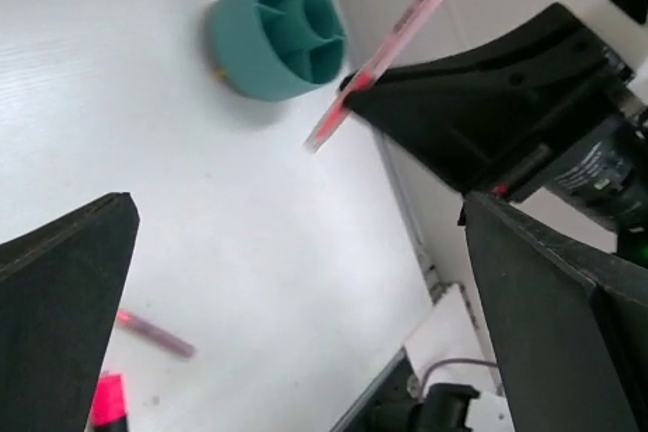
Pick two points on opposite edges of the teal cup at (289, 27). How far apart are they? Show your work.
Physical span ≈ 14.7 cm
Edges: (217, 61), (334, 7)
Span in the image = √((334 − 217)² + (61 − 7)²) = 129 px
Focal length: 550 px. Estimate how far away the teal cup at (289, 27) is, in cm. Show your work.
Depth = focal length × physical span / span in the image = 550 × 14.7 / 129 = 62.7 cm
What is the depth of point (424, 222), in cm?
91.7
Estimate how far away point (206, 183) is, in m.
0.58
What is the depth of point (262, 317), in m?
0.60
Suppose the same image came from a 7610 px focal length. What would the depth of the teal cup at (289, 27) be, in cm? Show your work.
Depth = focal length × physical span / span in the image = 7610 × 14.7 / 129 = 867.2 cm
